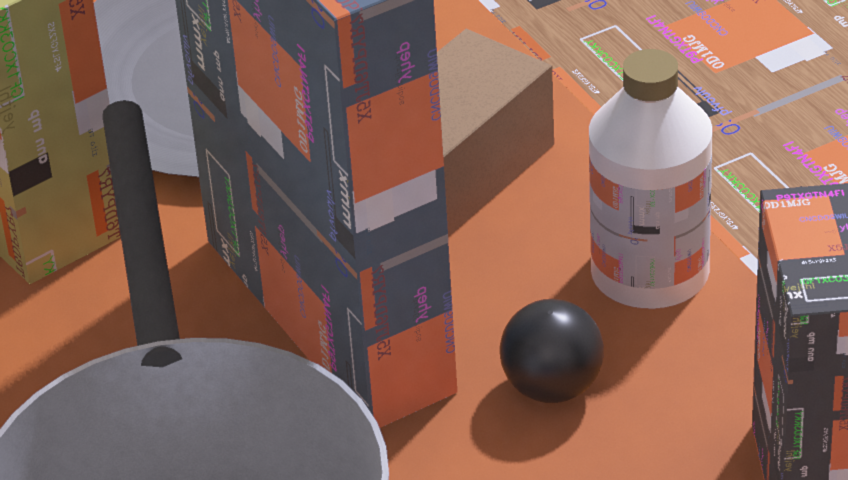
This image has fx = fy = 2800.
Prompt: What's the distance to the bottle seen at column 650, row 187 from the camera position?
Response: ~1.53 metres.

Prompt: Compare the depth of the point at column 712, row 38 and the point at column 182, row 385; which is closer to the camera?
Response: The point at column 182, row 385.

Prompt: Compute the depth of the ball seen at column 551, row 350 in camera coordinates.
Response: ~1.50 metres.

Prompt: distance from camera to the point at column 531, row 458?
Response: ~1.50 metres.

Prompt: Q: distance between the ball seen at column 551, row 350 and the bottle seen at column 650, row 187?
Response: ~0.11 metres.

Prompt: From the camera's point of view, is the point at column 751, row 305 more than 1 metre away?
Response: Yes.

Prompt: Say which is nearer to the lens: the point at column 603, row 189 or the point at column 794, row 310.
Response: The point at column 794, row 310.

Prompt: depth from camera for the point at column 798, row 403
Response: ~1.37 metres.

